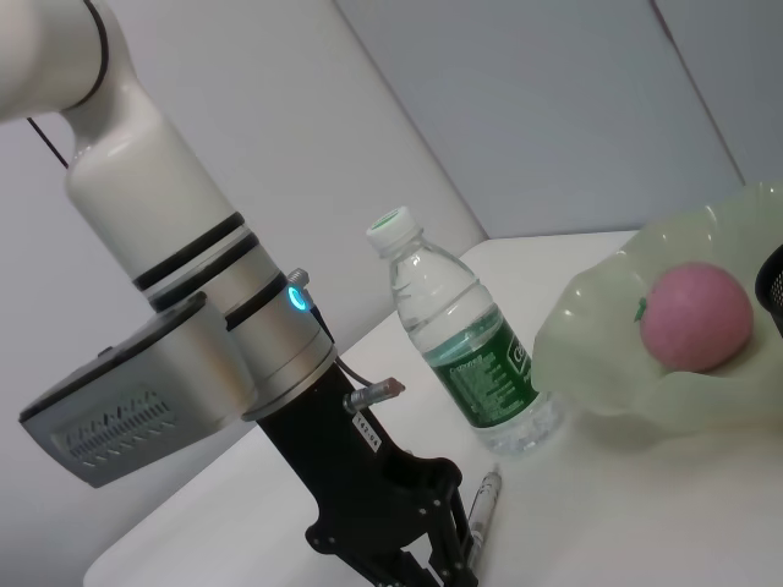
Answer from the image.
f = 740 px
What's the end-to-end length of the bottle at [459, 344]? Report lengths in centimetres. Format: JSON
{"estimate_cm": 18.0}
Tell me if the bottle at [459, 344] is wider than 9 centimeters. Format: JSON
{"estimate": false}
Need depth of the bottle at [459, 344] from the camera. Report lengths in centimetres. Format: JSON
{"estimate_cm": 46.6}
Compute the norm of the vector from the pen at [483, 509] to the bottle at [459, 344]. Report lengths in centimetres. Format: JSON
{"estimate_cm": 10.0}
